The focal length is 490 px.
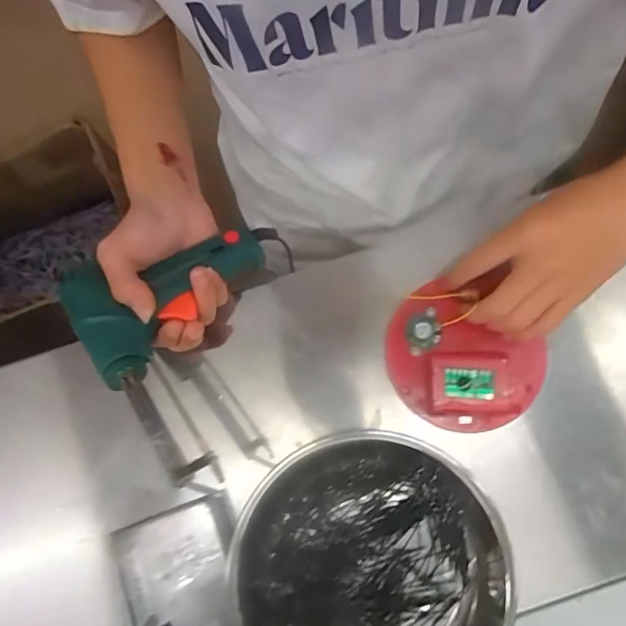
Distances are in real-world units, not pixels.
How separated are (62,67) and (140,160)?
5.340 feet

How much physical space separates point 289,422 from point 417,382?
420 millimetres

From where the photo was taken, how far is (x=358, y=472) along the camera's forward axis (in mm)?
368

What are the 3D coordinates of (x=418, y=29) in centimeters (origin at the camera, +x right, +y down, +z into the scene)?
(6.0, -15.9, 27.9)

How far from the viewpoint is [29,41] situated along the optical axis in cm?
166.9

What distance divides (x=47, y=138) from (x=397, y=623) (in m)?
0.987

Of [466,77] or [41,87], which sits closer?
[466,77]

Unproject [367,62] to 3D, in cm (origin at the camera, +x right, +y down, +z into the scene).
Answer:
(3.4, -15.1, 30.2)

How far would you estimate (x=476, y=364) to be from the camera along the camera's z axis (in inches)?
14.31

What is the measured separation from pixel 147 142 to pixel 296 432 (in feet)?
1.649

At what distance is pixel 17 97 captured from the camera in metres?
1.637

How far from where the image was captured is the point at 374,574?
0.346 metres

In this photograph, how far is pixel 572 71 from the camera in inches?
15.64

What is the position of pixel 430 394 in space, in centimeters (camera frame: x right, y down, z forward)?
(9.0, 6.3, 36.4)

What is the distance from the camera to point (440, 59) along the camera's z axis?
311 millimetres

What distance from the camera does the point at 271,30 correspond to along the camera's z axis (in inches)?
10.75

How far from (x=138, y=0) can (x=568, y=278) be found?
0.365m

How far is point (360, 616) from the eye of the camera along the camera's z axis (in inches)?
13.24

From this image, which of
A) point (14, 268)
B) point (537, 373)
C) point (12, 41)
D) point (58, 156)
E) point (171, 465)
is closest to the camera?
point (171, 465)

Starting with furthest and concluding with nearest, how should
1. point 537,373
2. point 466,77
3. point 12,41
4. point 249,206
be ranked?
point 12,41
point 249,206
point 537,373
point 466,77

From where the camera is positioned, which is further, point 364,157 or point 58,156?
point 58,156

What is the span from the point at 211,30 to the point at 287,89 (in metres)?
0.058
